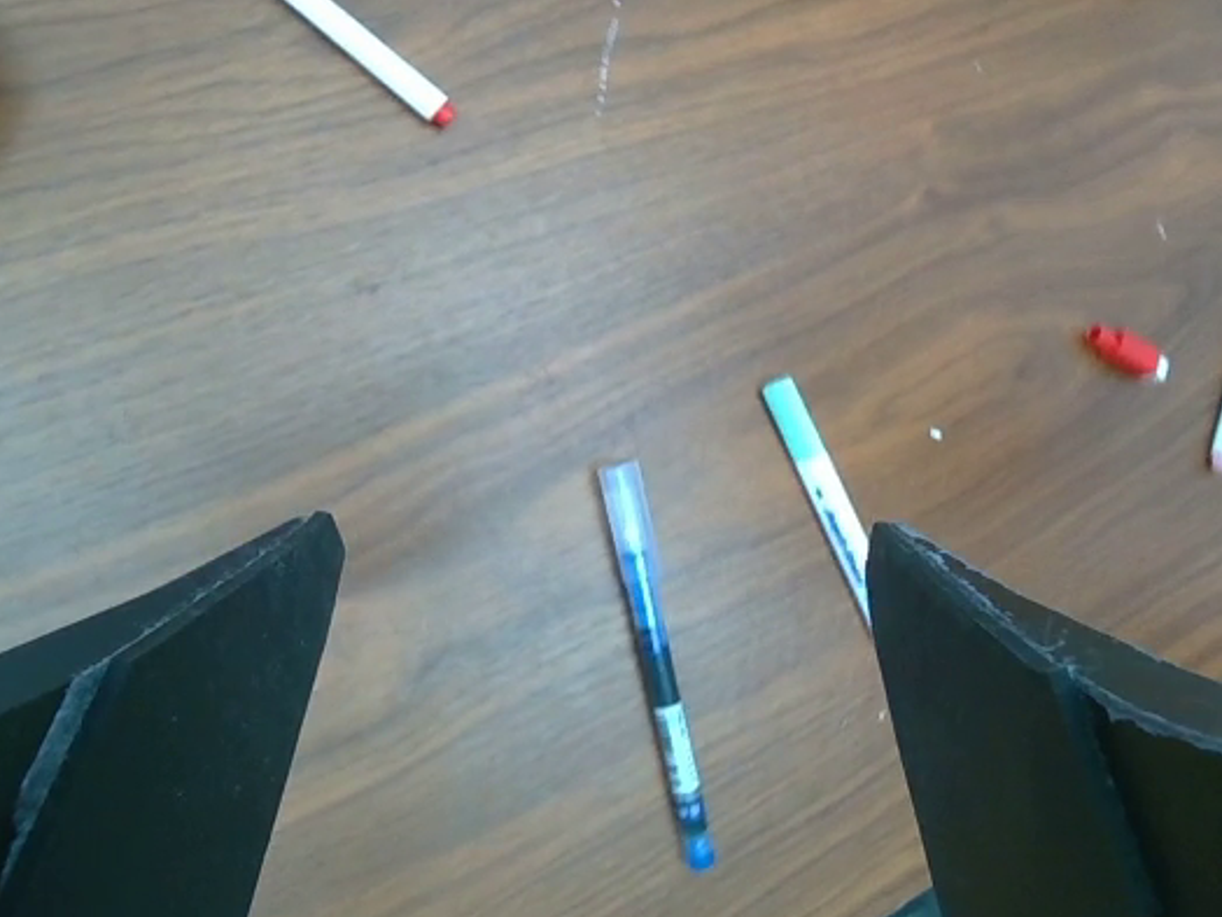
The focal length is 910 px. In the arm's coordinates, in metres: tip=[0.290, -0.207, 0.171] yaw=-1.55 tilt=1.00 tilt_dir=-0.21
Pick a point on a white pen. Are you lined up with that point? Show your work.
White pen: pixel (315, 8)
Where the gripper would land if lowered vertically: (455, 521)
Offset right in the picture ≈ -0.051 m
Offset up in the picture ≈ 0.162 m
Picture right, in the arm's axes = (cos(yaw), sin(yaw)) = (cos(-1.55), sin(-1.55)) = (0.021, -1.000)
Picture up, in the arm's axes = (-sin(yaw), cos(yaw)) = (1.000, 0.021)
Move = offset right × picture right + offset up × picture up = -0.051 × (0.021, -1.000) + 0.162 × (1.000, 0.021) = (0.161, 0.054) m
Target = tip + move = (0.290, -0.207) + (0.161, 0.054) = (0.451, -0.153) m
Length of the move = √(0.161² + 0.054²) = 0.170 m
Lined up (within 0.02 m)? 0.170 ≥ 0.02, so no
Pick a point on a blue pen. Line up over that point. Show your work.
Blue pen: pixel (621, 481)
Where the gripper would land if lowered vertically: (455, 521)
Offset right in the picture ≈ 0.054 m
Offset up in the picture ≈ 0.014 m
Picture right, in the arm's axes = (cos(yaw), sin(yaw)) = (cos(-1.55), sin(-1.55)) = (0.021, -1.000)
Picture up, in the arm's axes = (-sin(yaw), cos(yaw)) = (1.000, 0.021)
Move = offset right × picture right + offset up × picture up = 0.054 × (0.021, -1.000) + 0.014 × (1.000, 0.021) = (0.015, -0.054) m
Target = tip + move = (0.290, -0.207) + (0.015, -0.054) = (0.305, -0.261) m
Length of the move = √(0.015² + (-0.054)²) = 0.056 m
Lined up before the move (within 0.02 m)? 0.056 ≥ 0.02, so no
